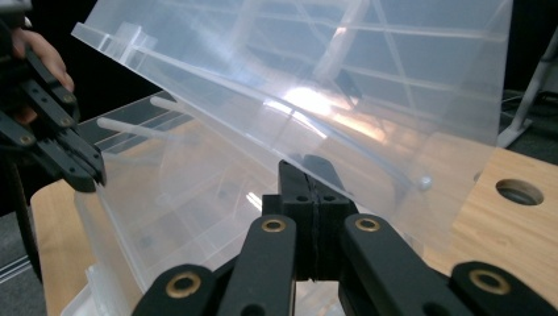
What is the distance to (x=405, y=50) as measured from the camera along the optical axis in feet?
0.290

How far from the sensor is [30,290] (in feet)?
3.484

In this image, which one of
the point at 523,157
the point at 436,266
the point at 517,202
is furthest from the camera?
the point at 523,157

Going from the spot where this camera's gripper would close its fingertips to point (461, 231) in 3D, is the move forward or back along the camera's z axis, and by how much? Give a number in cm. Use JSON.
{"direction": "forward", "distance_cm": 22.0}

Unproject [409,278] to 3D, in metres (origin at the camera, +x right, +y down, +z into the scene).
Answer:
(0.024, 0.022, 0.051)

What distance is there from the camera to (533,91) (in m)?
1.344

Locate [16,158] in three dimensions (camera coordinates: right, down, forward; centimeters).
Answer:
(-17.4, 0.0, 18.9)

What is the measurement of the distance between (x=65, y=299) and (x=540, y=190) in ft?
1.953

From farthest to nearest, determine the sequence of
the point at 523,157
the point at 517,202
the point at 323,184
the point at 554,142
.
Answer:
the point at 554,142
the point at 523,157
the point at 517,202
the point at 323,184

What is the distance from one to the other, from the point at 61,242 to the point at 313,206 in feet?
1.481

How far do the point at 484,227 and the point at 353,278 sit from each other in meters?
0.352

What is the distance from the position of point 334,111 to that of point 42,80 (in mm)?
224

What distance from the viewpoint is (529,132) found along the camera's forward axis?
4.928 feet

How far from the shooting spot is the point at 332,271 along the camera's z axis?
78mm

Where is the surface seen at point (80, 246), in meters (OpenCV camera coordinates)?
(-0.266, 0.120, 0.382)

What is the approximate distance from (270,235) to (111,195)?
34.3 centimetres

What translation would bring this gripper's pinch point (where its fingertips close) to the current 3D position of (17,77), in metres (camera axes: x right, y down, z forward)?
(-0.191, -0.063, 0.087)

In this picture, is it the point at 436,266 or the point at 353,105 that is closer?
the point at 353,105

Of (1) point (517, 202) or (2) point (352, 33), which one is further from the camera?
(1) point (517, 202)

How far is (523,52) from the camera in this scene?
166.3 cm

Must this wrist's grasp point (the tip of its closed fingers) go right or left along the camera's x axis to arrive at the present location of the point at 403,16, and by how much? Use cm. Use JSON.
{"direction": "right", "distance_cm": 3.0}

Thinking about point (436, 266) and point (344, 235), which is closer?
point (344, 235)

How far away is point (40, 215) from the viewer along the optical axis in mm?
443

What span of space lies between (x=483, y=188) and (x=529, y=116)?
1709mm

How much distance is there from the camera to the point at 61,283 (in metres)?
0.340

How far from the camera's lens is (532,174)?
0.392m

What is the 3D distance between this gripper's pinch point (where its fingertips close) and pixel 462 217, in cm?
32.5
